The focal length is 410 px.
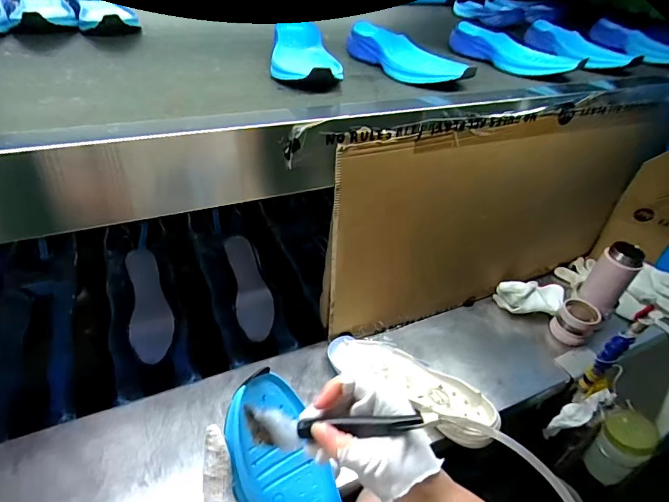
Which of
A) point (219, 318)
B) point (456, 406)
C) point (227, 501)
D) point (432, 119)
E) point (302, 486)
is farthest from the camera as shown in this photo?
point (219, 318)

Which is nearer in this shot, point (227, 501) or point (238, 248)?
point (227, 501)

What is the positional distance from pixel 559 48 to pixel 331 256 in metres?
0.66

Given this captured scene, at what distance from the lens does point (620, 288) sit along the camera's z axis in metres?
0.80

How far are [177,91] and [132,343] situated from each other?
46.7 centimetres

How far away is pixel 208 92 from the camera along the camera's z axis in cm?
54.6

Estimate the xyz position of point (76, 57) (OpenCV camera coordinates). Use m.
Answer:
(-0.387, -0.291, 0.622)

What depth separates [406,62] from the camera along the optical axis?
0.66 m

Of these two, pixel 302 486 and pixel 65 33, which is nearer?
pixel 302 486

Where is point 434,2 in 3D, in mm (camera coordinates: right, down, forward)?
(320, -796, 1326)

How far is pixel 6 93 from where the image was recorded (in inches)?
19.59

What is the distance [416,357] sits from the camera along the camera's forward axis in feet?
2.44

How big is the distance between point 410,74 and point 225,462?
571 millimetres

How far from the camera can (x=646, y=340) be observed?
91.5 cm

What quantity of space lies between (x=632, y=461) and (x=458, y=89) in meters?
0.68

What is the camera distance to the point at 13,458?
1.875 ft

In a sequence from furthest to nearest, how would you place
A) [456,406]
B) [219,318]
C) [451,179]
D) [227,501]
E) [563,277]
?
[563,277] → [219,318] → [451,179] → [456,406] → [227,501]

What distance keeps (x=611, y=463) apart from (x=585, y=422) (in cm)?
8.2

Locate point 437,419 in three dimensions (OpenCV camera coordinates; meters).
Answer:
(0.077, 0.126, 0.311)

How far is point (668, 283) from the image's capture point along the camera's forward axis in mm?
902

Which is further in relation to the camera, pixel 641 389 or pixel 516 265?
pixel 641 389

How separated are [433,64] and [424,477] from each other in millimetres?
567

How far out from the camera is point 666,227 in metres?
0.89
